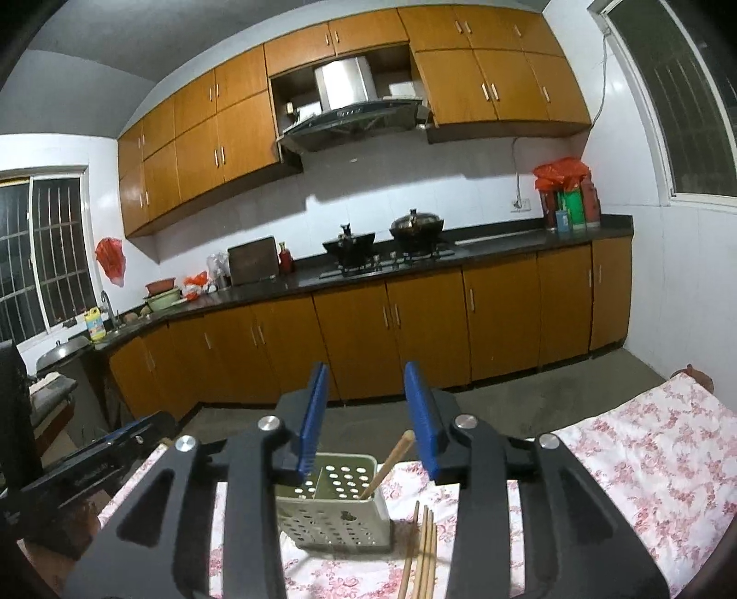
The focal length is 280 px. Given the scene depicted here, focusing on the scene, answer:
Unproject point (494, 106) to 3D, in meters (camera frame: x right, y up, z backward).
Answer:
(0.728, 1.110, -1.219)

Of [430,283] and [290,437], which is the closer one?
[290,437]

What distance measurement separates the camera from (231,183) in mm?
1573

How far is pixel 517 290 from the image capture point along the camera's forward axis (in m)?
1.292

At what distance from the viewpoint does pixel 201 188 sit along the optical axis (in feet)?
5.058

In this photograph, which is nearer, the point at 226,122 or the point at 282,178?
the point at 226,122

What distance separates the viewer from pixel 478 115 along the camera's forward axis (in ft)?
4.109

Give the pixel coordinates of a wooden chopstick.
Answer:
[389, 466]

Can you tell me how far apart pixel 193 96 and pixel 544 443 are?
2.377 m

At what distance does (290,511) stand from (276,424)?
0.233 m

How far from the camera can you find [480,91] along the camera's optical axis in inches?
47.33

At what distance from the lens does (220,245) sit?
2017 mm

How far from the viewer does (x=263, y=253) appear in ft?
6.375

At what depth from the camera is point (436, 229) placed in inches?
58.72

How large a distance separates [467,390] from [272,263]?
153.8 cm

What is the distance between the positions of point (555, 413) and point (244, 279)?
2160 millimetres

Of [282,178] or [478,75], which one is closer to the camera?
[478,75]

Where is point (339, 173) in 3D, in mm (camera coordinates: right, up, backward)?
(-186, 867, -1783)
